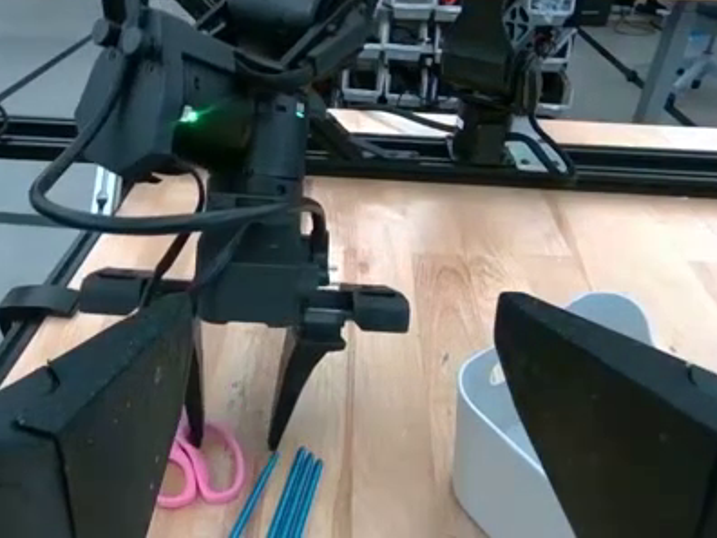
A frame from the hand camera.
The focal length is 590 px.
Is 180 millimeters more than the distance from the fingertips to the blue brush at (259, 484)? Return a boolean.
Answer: False
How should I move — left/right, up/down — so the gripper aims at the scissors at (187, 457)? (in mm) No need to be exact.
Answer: Left: 68 millimeters; down: 193 millimeters
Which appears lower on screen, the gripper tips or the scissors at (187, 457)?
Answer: The scissors at (187, 457)
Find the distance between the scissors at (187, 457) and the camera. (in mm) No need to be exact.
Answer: Approximately 337 millimeters
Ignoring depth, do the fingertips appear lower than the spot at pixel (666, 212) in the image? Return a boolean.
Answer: True
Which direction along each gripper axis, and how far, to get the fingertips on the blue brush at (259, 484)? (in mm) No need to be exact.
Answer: Left: 26 millimeters; down: 196 millimeters; forward: 154 millimeters
